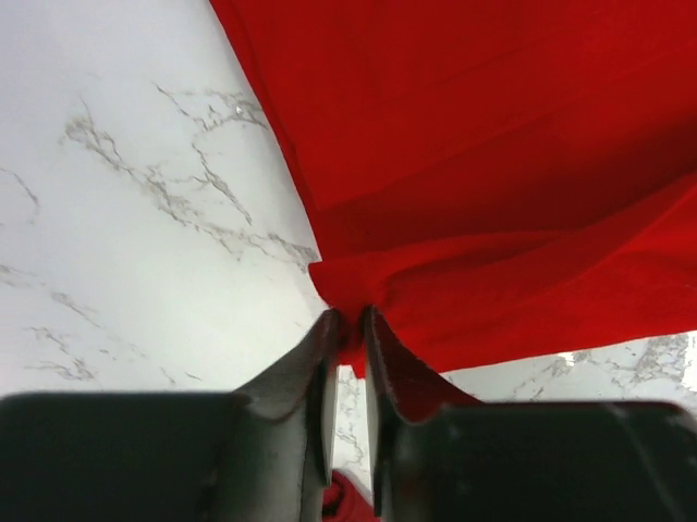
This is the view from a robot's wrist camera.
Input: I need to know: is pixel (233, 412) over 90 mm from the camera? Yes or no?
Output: No.
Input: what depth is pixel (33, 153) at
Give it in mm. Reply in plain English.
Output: The scene depth at pixel (33, 153) is 161 mm.
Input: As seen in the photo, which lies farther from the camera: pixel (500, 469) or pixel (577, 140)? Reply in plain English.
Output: Of pixel (500, 469) and pixel (577, 140), the one with the larger depth is pixel (577, 140).
